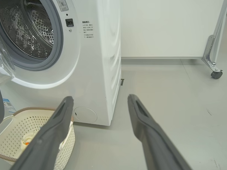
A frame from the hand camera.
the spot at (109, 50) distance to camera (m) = 0.50
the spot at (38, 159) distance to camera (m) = 0.06
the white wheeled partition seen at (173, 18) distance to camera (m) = 0.92
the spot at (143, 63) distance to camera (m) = 1.17
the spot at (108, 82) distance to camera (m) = 0.52
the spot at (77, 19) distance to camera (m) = 0.38
